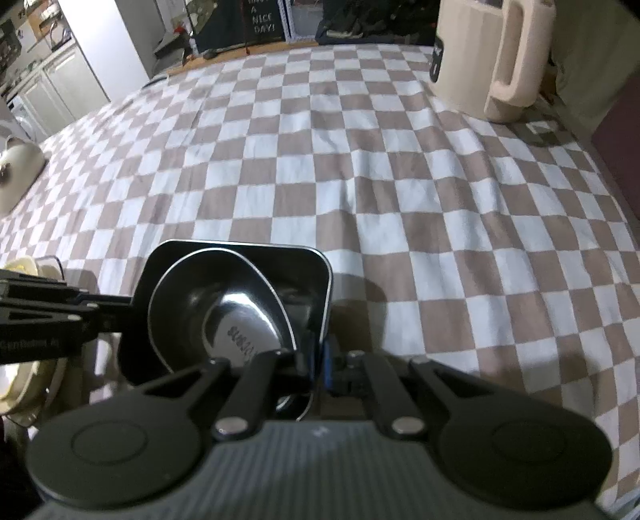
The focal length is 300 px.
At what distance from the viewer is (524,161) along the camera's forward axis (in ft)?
0.85

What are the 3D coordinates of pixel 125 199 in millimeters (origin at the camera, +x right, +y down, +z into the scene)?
(-255, -95, 308)

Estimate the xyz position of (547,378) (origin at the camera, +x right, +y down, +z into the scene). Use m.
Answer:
(0.169, 0.080, 0.165)

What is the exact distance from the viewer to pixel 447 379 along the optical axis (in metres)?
0.07

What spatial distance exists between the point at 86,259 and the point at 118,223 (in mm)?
63

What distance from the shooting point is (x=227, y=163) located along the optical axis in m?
0.31

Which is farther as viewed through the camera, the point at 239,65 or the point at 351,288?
the point at 239,65

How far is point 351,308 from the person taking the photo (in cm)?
20.5

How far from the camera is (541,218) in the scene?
226mm

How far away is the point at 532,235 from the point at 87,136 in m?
0.74

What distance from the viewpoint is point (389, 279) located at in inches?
8.50

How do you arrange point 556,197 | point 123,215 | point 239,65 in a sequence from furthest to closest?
point 239,65, point 123,215, point 556,197

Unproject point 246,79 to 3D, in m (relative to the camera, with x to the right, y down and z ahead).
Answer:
(-0.125, -0.315, 0.393)

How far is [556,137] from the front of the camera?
0.28 metres

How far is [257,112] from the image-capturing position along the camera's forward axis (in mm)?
347

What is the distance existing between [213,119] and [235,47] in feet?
5.82

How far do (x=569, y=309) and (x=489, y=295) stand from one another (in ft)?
0.28

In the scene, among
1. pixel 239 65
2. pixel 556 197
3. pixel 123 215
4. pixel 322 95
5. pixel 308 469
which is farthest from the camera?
pixel 239 65

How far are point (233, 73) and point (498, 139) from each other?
43.0 cm

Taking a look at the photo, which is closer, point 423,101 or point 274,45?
point 423,101

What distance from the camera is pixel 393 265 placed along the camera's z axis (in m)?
0.22

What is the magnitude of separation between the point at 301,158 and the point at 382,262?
0.15m

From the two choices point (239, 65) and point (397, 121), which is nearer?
point (397, 121)
